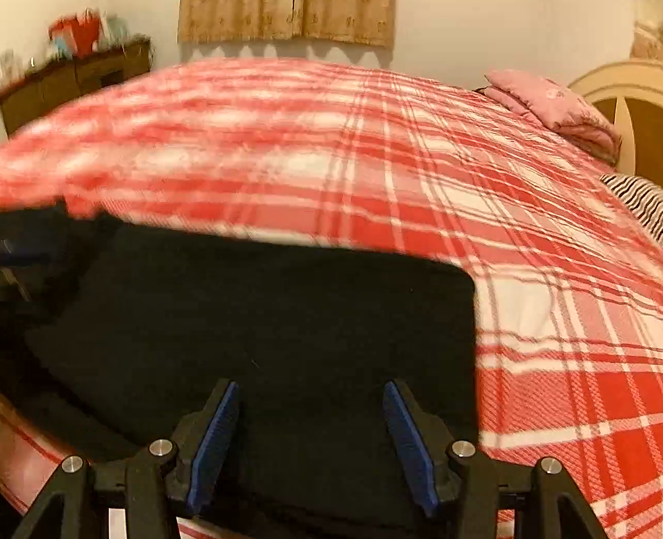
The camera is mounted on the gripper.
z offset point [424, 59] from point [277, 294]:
164.7 cm.
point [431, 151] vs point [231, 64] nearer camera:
Point [431, 151].
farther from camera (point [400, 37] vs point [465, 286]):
Point [400, 37].
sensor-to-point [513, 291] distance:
18.5 cm.
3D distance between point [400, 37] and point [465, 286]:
228.5 cm.
